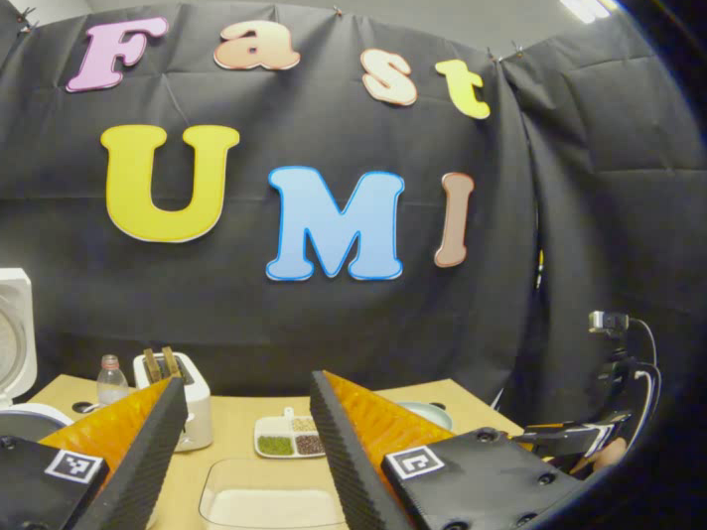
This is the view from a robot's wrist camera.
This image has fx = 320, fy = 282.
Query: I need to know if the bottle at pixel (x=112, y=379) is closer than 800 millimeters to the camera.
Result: Yep
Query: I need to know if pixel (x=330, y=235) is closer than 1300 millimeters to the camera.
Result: Yep
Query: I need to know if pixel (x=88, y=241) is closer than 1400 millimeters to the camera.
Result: Yep
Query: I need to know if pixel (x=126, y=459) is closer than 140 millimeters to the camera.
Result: Yep
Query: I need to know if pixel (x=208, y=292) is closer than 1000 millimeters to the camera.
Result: Yep
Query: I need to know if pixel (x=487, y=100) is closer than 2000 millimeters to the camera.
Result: Yep
